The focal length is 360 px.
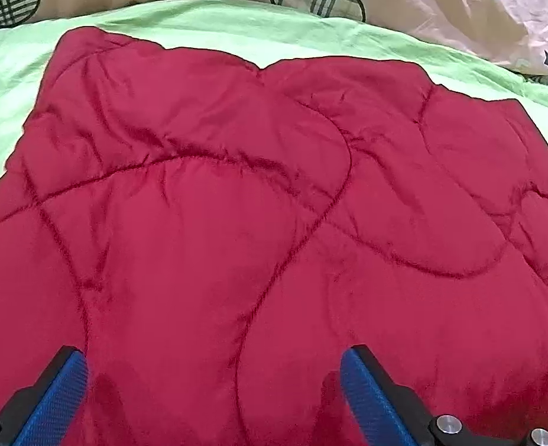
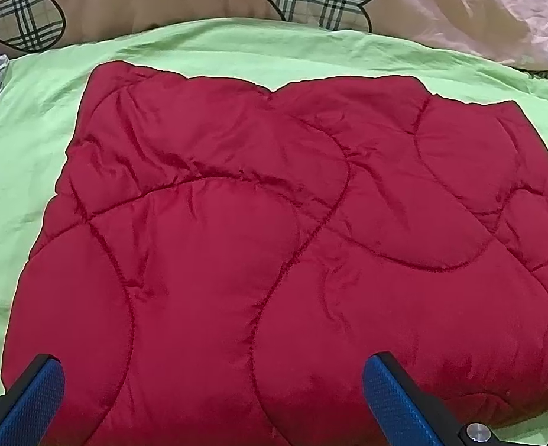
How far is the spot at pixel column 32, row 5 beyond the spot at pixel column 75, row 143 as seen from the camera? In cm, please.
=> Approximately 14.3 centimeters.
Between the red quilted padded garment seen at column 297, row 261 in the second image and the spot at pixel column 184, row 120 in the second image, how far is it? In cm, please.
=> roughly 13.4 centimeters
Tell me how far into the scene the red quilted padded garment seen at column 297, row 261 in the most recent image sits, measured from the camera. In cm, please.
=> 20.1 centimeters.
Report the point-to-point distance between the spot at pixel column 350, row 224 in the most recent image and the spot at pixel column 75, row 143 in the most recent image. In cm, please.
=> About 21.5 centimeters apart.
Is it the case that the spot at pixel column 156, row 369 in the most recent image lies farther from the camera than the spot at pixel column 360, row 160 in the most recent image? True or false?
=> False.
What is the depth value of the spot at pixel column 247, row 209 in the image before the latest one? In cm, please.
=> It's 17.2 centimeters away.
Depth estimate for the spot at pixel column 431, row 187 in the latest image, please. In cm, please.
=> 24.5 centimeters, roughly.
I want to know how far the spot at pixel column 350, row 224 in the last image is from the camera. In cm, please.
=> Its depth is about 21.9 centimeters.
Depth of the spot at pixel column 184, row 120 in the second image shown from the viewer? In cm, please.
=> 25.5 centimeters or so.
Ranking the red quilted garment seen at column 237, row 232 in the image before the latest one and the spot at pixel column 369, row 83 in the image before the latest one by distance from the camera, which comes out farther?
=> The spot at pixel column 369, row 83 in the image before the latest one is the farther one.
